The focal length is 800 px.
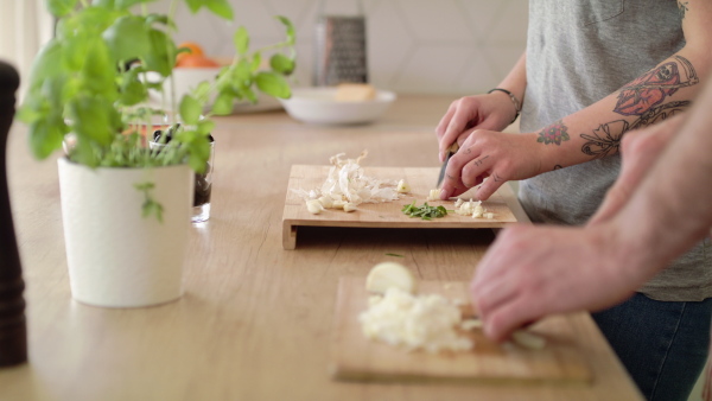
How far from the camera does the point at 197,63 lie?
2.39 metres

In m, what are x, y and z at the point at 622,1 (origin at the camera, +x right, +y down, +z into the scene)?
(0.44, -0.33, 1.32)

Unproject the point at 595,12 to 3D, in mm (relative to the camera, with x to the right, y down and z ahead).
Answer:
(404, -318, 1353)

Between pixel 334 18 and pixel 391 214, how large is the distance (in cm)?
161

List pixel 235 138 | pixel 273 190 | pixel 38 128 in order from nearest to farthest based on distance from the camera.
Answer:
pixel 38 128 → pixel 273 190 → pixel 235 138

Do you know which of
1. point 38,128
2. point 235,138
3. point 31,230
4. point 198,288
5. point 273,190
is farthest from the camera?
point 235,138

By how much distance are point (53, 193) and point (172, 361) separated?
0.76 m

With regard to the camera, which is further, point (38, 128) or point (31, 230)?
point (31, 230)

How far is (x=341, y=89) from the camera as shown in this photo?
2.40 m

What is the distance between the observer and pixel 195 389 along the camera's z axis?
0.75m

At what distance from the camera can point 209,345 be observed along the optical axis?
849 mm

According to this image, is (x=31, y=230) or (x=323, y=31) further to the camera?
(x=323, y=31)

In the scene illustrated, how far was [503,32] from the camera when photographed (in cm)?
305

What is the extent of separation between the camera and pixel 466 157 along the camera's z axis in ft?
4.16

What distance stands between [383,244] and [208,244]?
0.86 ft

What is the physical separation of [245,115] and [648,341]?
147 cm

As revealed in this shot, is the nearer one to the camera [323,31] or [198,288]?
[198,288]

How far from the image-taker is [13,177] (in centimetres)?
159

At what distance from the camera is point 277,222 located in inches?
51.9

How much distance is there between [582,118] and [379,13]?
1.84 meters

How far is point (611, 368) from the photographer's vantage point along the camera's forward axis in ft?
2.63

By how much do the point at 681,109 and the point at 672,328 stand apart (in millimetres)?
375

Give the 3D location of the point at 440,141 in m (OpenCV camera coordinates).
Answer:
(0.16, -0.11, 1.46)
